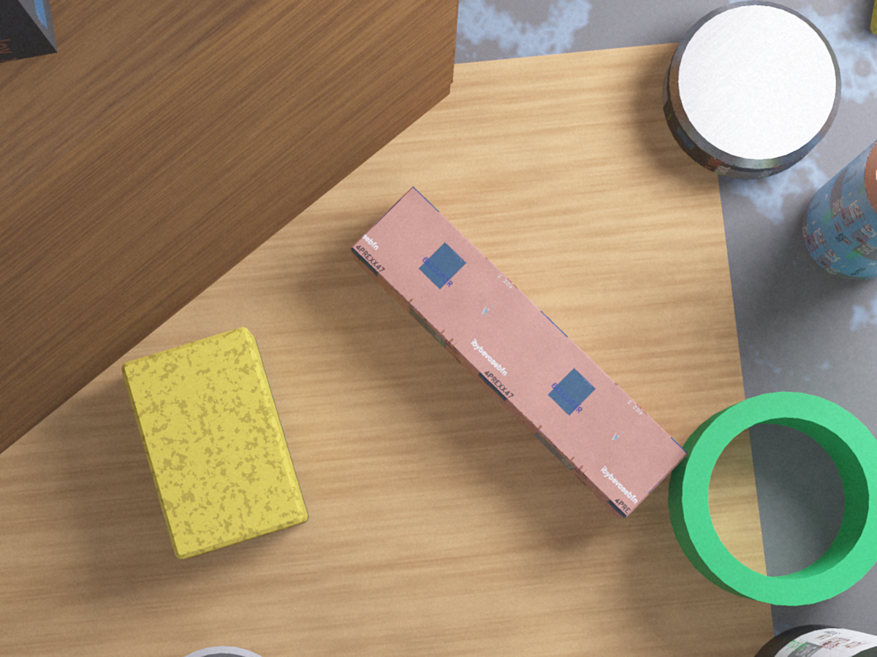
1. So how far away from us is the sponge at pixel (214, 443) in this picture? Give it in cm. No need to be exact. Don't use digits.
eighty-four centimetres
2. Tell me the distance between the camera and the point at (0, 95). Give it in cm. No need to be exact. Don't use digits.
fifty-six centimetres
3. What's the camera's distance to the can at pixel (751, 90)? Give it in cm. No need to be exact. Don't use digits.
eighty-six centimetres
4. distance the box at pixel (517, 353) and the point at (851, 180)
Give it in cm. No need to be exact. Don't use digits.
eighteen centimetres
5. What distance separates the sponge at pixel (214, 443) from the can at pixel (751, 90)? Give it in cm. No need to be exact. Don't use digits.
thirty-one centimetres
